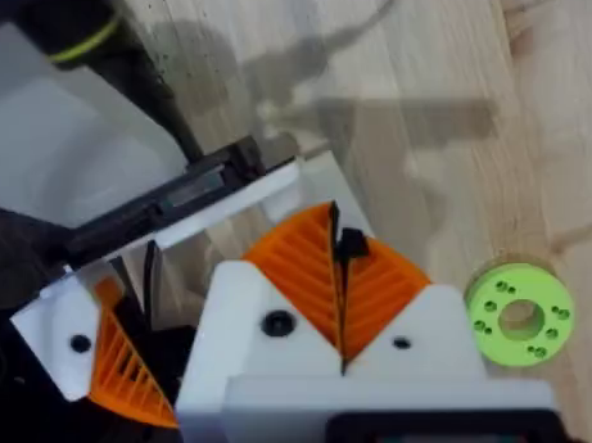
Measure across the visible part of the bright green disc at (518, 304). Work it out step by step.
Actual size ~ 8.8 cm
Edges: (507, 265), (536, 362)
Apparent size = sqrt((536 - 507)**2 + (362 - 265)**2) = 101 px
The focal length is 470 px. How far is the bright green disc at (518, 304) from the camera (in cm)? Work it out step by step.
Depth = focal length * actual size / apparent size = 470 * 8.8 / 101 = 41.0 cm
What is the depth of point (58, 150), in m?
0.168
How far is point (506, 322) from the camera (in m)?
0.408
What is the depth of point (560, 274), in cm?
39.9
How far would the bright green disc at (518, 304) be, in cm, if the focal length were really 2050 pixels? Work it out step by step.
Depth = focal length * actual size / apparent size = 2050 * 8.8 / 101 = 178.6 cm
